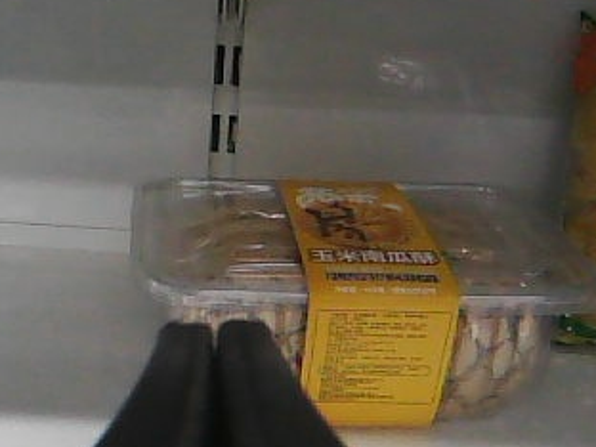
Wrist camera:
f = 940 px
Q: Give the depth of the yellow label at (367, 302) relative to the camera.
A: 44.6 cm
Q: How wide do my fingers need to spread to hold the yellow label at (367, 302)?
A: 7.1 cm
